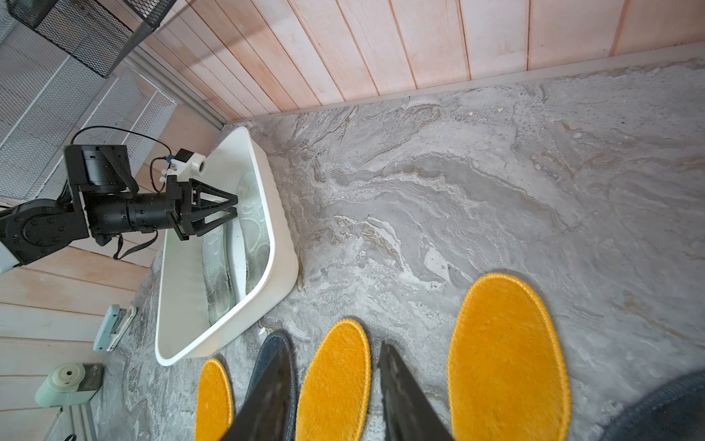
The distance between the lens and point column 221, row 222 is 0.43 meters.
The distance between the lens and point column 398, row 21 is 0.33 meters.
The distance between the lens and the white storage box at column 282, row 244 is 0.33 meters.
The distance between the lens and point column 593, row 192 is 0.23 meters.
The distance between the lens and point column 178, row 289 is 0.42 meters.
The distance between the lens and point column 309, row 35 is 0.39 meters.
